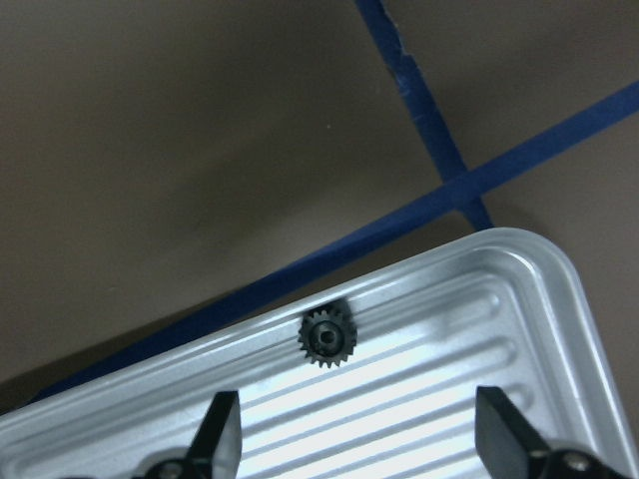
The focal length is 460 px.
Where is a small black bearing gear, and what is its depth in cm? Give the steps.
Position in the image: (326, 338)
Edge pixels: (327, 309), (327, 366)
Apparent span = 366 − 309 = 57 px
Actual span ≈ 2.1 cm
Depth = focal length × actual span ÷ apparent span = 460 × 2.1 ÷ 57 = 16.9 cm
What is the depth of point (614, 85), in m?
0.166
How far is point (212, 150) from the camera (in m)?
0.172
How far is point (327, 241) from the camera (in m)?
0.176
